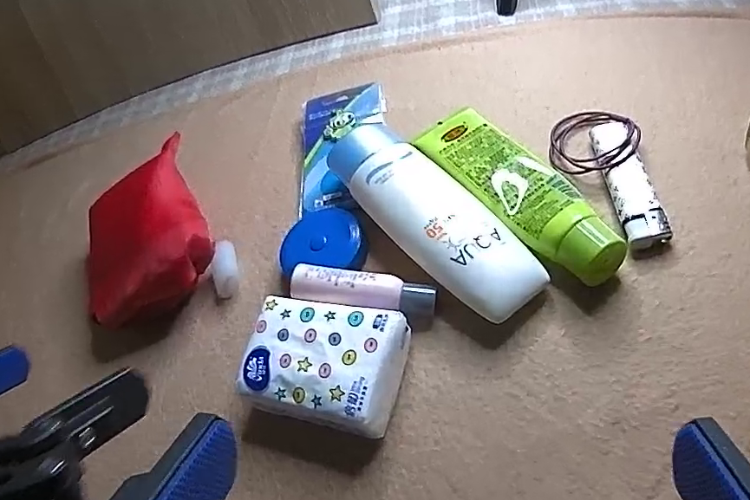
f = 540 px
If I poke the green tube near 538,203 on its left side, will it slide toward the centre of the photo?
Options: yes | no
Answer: no
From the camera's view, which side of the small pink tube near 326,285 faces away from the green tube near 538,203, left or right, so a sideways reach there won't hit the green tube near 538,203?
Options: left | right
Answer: left
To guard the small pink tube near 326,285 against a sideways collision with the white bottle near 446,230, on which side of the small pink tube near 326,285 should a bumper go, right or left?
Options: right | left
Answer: right
